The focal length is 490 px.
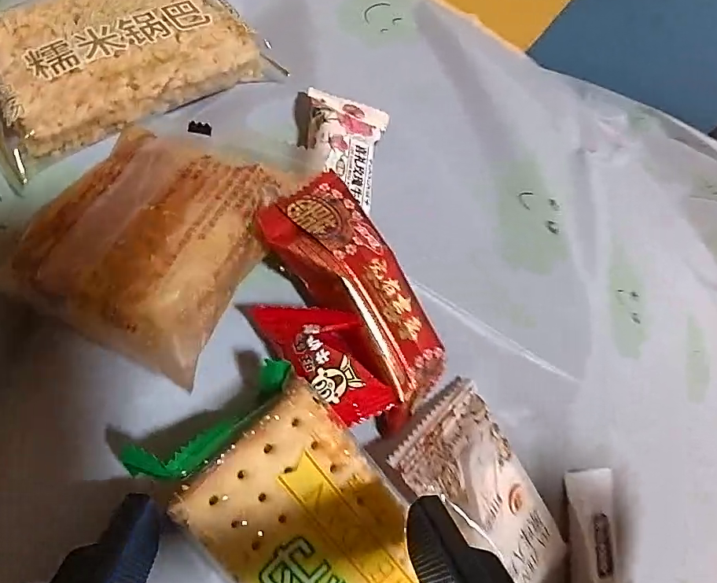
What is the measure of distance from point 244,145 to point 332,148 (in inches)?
1.23

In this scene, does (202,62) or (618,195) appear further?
(618,195)

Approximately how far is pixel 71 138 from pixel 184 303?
73 millimetres

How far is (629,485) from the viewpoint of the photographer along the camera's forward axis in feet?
0.67

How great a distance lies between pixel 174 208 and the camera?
12.1cm

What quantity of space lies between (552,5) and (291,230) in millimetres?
784

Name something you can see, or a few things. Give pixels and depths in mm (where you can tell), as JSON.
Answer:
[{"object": "clear biscuit pack", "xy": [144, 250]}, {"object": "cracker pack", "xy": [284, 532], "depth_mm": 106}, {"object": "rice-crisp pack", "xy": [111, 60], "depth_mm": 137}, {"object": "white pouch", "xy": [483, 477], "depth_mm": 146}]

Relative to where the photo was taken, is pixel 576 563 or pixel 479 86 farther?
pixel 479 86

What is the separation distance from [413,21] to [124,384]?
24.3 centimetres

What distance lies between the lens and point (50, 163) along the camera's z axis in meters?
0.13

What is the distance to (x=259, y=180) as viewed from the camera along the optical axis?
139 millimetres

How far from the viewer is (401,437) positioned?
0.14 meters

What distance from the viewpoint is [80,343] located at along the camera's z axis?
11.7cm

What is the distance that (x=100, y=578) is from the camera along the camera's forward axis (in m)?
0.07

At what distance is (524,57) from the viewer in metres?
0.73

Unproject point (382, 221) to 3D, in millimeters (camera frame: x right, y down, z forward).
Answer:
(9, -26, 179)

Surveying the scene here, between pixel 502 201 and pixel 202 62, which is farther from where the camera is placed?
pixel 502 201

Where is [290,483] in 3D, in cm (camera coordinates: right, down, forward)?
(-1.6, 4.7, 11.1)
